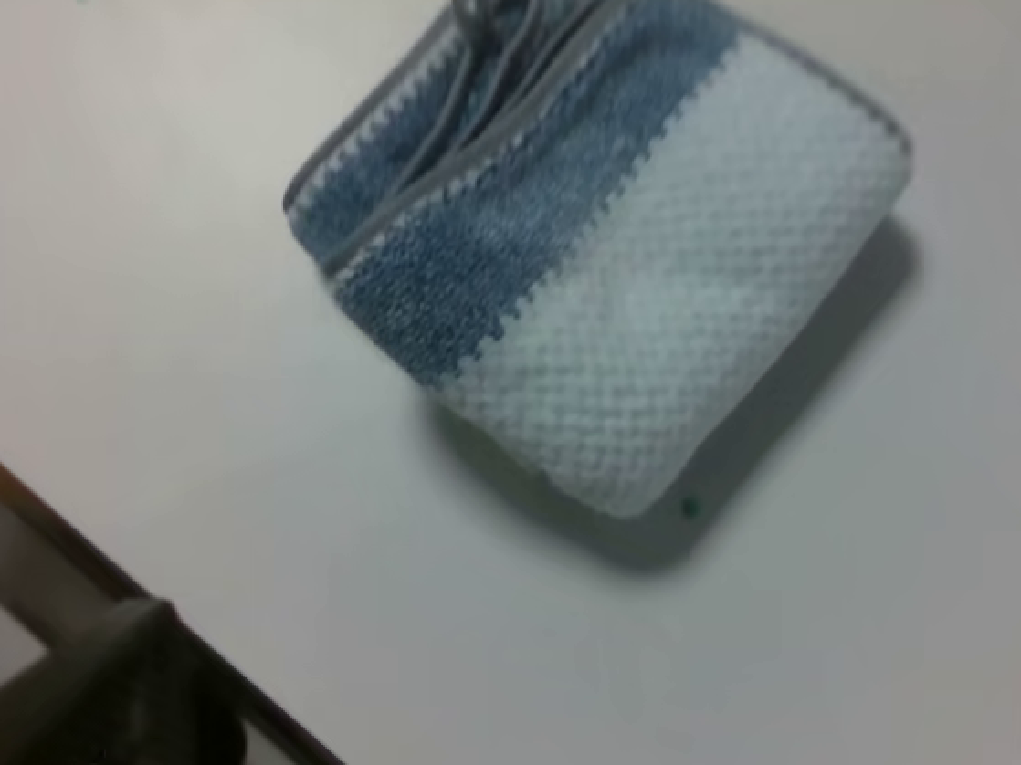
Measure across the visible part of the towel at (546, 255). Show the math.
Actual size ≈ 17.6 cm
Opposite edges: (435, 396), (736, 14)
Size in the image = √((736 - 435)² + (396 - 14)²) = 486 px
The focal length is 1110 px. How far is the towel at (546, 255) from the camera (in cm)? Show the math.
Depth = focal length · actual size / size in the image = 1110 · 17.6 / 486 = 40.2 cm
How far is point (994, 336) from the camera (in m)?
0.451
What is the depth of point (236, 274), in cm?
45.3
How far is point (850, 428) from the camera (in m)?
0.443
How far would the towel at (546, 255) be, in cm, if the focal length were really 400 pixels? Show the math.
Depth = focal length · actual size / size in the image = 400 · 17.6 / 486 = 14.5 cm
